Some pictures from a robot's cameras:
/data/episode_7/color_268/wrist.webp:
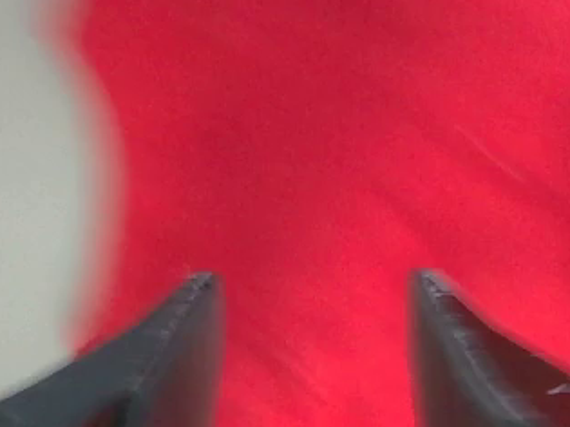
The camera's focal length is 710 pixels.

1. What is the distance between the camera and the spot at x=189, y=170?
It's roughly 0.305 m from the lens.
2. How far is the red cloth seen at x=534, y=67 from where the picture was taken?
The camera is 0.290 m from the red cloth seen at x=534, y=67.
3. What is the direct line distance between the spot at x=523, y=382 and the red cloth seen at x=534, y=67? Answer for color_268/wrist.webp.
Straight line: 0.232 m.
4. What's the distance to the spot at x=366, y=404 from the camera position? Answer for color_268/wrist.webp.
That's 0.321 m.
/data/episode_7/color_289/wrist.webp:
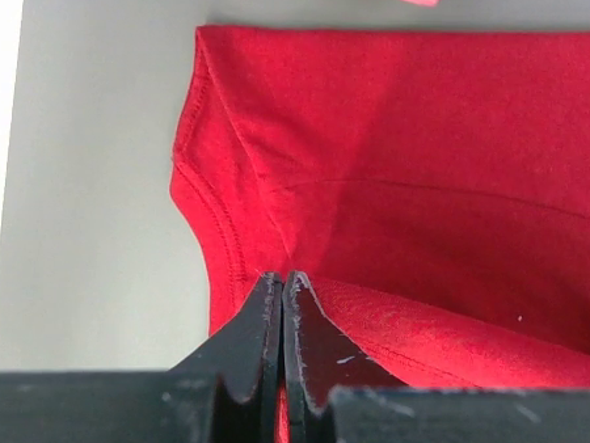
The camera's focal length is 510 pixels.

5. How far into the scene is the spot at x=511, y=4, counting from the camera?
It's roughly 0.208 m from the lens.
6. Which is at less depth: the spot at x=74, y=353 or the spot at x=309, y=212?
The spot at x=309, y=212 sits closer.
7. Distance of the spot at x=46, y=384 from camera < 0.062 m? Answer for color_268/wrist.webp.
no
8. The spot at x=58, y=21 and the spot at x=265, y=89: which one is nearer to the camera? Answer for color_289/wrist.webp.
Pretty sure it's the spot at x=265, y=89.
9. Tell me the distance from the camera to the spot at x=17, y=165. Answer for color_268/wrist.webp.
It's 0.311 m away.
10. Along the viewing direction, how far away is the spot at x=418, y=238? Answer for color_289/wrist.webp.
It's roughly 0.248 m from the lens.
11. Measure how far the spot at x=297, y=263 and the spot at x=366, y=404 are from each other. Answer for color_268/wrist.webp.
I'd say 0.073 m.
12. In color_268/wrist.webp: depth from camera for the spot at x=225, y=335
Looks like 0.317 m.
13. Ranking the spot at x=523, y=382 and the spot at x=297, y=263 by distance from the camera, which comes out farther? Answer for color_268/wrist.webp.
The spot at x=297, y=263, I'd say.
